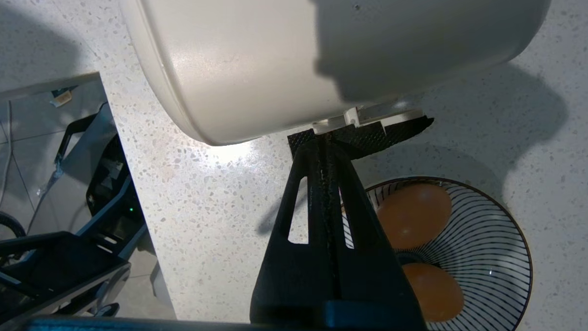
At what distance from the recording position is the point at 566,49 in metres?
0.237

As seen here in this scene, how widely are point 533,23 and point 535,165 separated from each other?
218 millimetres

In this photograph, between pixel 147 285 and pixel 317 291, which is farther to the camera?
pixel 147 285

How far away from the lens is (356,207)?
3.79 inches

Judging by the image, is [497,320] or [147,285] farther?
[147,285]

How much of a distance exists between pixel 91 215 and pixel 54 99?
49.1 cm

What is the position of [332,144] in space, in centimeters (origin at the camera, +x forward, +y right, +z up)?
(11.8, 1.5, 0.8)

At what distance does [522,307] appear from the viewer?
250 millimetres

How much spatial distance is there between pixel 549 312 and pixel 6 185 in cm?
154.1

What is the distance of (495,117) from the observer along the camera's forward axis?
249 mm

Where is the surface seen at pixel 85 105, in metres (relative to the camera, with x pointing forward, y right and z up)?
(1.094, -0.743, 0.214)

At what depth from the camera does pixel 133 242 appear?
789 millimetres

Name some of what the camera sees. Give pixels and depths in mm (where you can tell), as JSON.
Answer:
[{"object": "white lever", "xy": [350, 117]}, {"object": "striped plate", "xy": [506, 244], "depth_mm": 251}]

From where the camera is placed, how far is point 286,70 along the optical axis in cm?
8.9

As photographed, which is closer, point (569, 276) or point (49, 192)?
point (569, 276)

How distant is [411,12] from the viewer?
8.3cm

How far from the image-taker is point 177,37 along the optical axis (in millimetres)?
86

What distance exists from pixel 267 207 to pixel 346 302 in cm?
20.9
